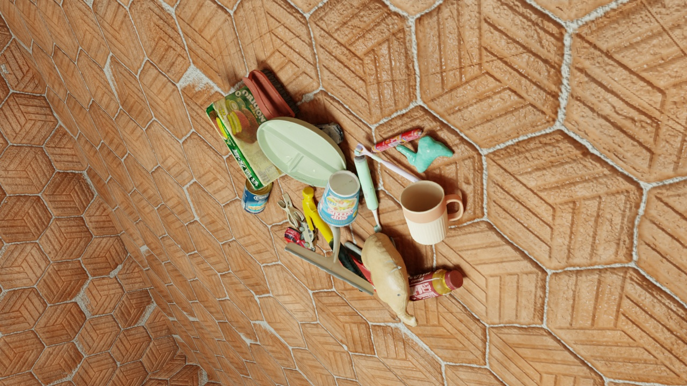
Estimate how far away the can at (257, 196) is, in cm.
142.3
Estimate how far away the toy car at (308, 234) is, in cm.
136.6
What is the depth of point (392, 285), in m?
1.085
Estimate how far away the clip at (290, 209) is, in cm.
138.8
